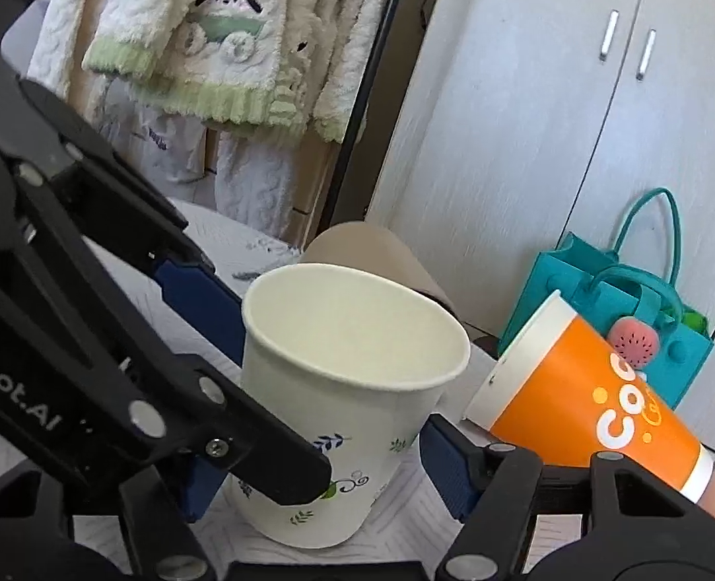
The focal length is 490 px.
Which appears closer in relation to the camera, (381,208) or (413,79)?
(413,79)

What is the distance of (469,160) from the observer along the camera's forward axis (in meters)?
0.82

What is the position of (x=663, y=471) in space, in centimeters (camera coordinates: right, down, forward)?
(15.6, 8.8, 20.0)

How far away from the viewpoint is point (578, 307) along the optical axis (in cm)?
62.4

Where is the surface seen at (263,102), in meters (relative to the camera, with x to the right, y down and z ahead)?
(-0.128, -0.267, 0.649)

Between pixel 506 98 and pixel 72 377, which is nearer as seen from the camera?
pixel 72 377

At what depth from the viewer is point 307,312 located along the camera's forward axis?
146mm

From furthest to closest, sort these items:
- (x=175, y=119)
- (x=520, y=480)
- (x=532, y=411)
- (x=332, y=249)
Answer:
(x=175, y=119) → (x=332, y=249) → (x=532, y=411) → (x=520, y=480)

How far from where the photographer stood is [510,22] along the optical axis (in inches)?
28.86

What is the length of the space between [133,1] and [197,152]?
2.176 ft

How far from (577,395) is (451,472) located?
0.14m

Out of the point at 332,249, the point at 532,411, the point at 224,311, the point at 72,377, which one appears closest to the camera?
the point at 72,377

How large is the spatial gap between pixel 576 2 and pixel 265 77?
54.4cm

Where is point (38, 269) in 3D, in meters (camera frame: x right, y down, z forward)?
(-0.052, -0.004, 0.069)

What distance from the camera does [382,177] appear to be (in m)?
0.89

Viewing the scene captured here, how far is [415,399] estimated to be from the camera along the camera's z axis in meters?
0.11

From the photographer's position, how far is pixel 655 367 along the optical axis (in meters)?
0.59

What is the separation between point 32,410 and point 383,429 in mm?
80

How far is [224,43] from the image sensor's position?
60.1cm

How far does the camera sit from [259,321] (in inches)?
5.07

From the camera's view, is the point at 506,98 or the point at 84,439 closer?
the point at 84,439

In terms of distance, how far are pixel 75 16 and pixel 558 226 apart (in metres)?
0.90

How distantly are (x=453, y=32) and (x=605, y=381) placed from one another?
2.453ft
